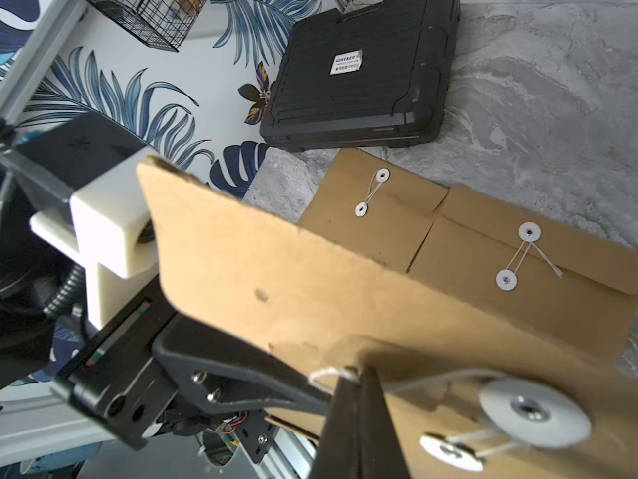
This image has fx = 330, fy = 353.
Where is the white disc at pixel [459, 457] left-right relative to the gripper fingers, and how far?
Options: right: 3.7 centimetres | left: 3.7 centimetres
right: 3.7 centimetres
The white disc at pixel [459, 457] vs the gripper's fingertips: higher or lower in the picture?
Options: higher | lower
lower
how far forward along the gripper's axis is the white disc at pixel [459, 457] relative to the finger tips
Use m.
0.010 metres
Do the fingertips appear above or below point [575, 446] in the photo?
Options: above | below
above
